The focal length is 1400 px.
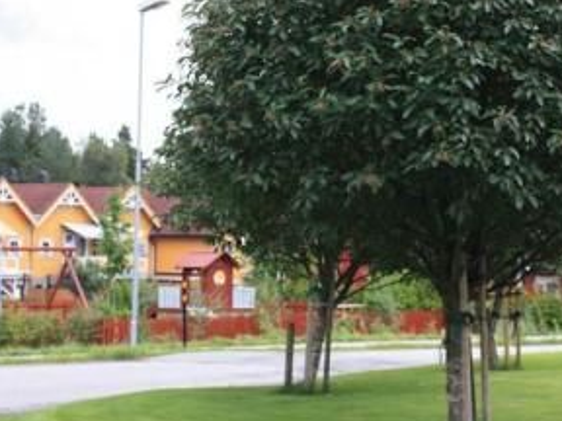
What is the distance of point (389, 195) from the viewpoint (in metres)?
12.2

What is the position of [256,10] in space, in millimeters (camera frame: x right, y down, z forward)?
(-219, -1791, 12475)

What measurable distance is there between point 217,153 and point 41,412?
626cm

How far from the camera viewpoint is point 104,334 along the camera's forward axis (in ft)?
121

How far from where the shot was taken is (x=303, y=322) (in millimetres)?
39803

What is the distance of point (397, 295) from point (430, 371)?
21545 mm

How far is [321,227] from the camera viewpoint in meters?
12.7

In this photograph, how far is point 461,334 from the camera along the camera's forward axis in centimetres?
1355

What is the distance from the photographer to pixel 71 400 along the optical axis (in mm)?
21124

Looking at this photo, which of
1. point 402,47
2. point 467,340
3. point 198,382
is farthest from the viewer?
point 198,382

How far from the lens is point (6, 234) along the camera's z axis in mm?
74121

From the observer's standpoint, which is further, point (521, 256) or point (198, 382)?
point (198, 382)

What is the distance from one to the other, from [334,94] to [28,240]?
6556 centimetres

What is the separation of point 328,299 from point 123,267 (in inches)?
1080

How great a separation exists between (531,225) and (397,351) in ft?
72.2

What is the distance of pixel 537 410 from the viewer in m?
16.7

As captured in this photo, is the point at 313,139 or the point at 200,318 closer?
the point at 313,139

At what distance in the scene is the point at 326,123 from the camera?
11665mm

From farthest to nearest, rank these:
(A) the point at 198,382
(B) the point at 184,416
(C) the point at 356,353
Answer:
1. (C) the point at 356,353
2. (A) the point at 198,382
3. (B) the point at 184,416

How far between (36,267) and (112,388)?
4917cm

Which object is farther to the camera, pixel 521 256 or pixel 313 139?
pixel 521 256

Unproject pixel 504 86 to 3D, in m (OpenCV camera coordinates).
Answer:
(1.87, -1.04, 11.60)

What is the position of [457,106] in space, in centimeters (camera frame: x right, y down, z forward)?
(142, -84, 1116)
